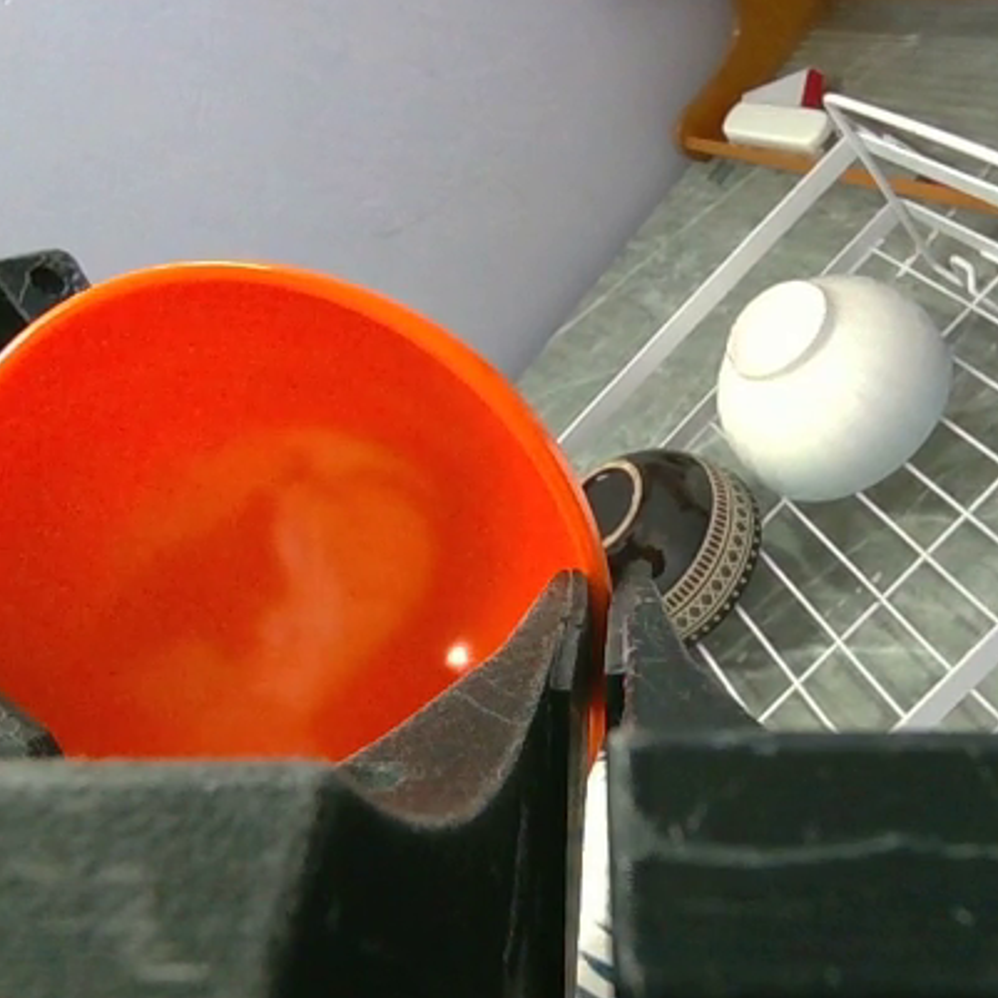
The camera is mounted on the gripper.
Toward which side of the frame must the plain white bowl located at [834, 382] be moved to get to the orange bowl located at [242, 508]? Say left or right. Left.
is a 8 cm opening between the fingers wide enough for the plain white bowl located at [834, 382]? No.
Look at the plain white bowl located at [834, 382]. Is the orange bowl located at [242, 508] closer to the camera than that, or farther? Closer.
